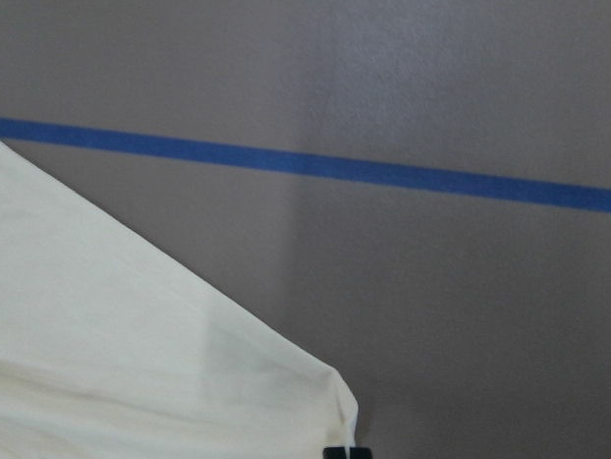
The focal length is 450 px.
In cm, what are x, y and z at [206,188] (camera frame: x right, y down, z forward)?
(-4.5, -1.9, 20.8)

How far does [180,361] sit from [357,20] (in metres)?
0.176

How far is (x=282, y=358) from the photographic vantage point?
0.188 metres

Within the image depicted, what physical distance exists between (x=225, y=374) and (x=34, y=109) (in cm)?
16.0

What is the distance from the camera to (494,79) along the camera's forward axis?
205mm

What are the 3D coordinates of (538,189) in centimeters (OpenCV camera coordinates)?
(10.0, -1.7, 19.4)

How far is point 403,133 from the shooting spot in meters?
0.204

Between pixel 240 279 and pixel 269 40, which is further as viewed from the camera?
pixel 269 40

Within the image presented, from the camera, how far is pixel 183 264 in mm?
202

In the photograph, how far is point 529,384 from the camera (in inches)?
7.07

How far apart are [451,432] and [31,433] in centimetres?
17.1

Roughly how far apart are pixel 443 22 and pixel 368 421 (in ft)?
0.595

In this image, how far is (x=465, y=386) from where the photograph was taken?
182mm

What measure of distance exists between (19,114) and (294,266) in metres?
0.157

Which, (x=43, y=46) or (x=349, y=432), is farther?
(x=43, y=46)

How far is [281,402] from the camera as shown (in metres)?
0.183

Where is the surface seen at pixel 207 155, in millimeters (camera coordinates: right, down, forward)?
(-45, -34, 211)

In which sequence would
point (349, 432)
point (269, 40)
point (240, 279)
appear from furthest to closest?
point (269, 40), point (240, 279), point (349, 432)

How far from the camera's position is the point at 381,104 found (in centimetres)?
20.8

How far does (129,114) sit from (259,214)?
3.23 inches

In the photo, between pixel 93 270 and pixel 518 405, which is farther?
pixel 93 270

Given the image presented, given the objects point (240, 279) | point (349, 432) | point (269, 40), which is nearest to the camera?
point (349, 432)

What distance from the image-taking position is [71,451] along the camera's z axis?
186mm
